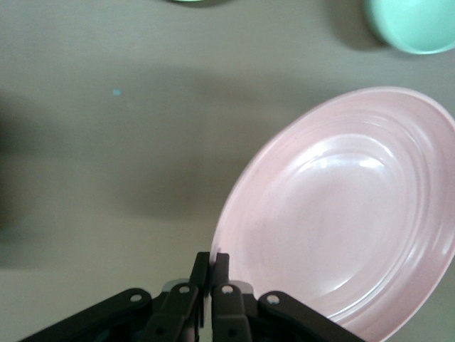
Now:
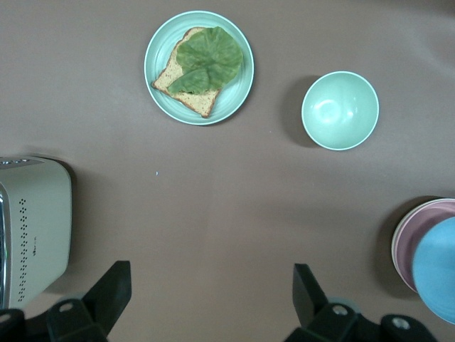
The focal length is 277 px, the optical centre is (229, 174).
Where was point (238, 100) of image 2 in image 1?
out of view
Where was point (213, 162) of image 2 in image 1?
[211, 74]
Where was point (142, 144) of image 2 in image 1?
[85, 39]
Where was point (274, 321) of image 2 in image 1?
hidden
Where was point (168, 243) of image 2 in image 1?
[145, 198]
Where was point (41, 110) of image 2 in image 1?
out of view
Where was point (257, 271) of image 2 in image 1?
hidden
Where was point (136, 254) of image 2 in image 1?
[99, 214]
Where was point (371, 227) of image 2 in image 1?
hidden
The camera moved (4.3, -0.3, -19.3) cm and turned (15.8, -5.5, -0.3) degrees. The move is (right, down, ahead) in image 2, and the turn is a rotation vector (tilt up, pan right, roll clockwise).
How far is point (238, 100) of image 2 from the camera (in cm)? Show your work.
In image 1: out of view, so can't triangulate
Depth by eye ≈ 51.5 cm
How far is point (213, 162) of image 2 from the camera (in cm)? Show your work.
In image 1: (211, 74)
Lens distortion: small
With the camera's turn undone = (211, 74) rotated by (-15.8, 5.5, 0.3) degrees = (238, 155)
Shift in x = 238 - 213 = 25 px
Pixels from centre = 238 - 229 = 9 px
Depth = (focal length * move right - pixels from centre * move ahead) / shift = (277 * 4.3 - 9 * (-19.3)) / 25 = (1191.1 - (-173.7)) / 25 = 1364.8 / 25 = 54.6 cm
